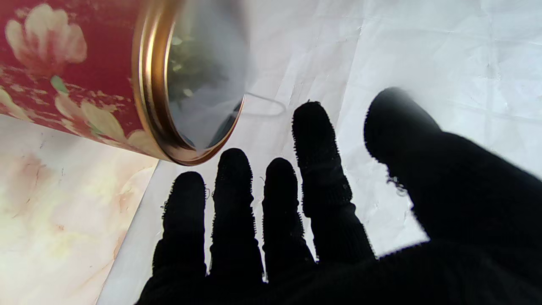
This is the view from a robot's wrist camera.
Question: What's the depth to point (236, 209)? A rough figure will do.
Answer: Roughly 11 cm.

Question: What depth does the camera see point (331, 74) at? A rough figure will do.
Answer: Roughly 36 cm.

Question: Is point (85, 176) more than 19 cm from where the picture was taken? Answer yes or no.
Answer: Yes.

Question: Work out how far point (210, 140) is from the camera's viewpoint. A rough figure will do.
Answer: Roughly 13 cm.

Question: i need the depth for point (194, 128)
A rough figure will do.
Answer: Roughly 11 cm.

